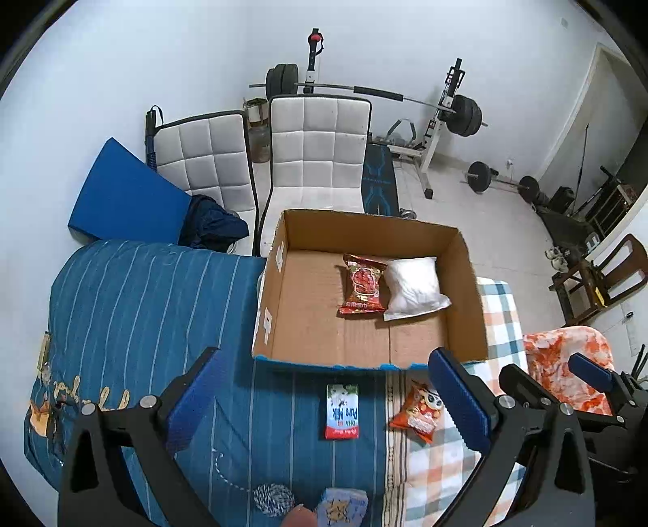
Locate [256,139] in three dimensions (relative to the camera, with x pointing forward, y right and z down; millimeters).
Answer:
(1631, -527, -1007)

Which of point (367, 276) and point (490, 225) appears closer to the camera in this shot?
point (367, 276)

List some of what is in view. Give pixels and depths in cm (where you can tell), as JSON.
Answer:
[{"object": "blue striped cover", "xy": [142, 324], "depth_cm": 38.6}, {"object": "small blue pouch", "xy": [342, 505]}, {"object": "white plastic pouch", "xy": [415, 288], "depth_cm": 39.6}, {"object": "red snack bag", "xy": [363, 285], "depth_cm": 43.3}, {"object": "milk packet", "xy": [342, 412], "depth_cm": 33.5}, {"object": "blue mat", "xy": [126, 195], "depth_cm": 54.2}]

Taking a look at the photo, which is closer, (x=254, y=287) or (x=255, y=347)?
(x=255, y=347)

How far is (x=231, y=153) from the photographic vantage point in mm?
779

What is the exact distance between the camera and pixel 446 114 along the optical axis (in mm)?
1318

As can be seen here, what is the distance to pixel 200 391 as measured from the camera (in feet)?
0.266

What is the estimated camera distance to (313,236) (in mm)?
476

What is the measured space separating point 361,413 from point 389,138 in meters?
2.025

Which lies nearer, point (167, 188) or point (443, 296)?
point (443, 296)

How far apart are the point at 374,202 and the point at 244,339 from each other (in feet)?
3.880

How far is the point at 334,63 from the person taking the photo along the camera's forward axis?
50.45 inches

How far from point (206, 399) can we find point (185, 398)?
0.018 meters

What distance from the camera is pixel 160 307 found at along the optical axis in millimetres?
410

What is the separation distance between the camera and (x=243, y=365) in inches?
15.02

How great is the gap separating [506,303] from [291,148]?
921mm

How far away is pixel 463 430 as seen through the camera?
0.070 meters

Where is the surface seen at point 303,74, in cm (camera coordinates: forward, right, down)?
(133.6, -16.1, -139.8)
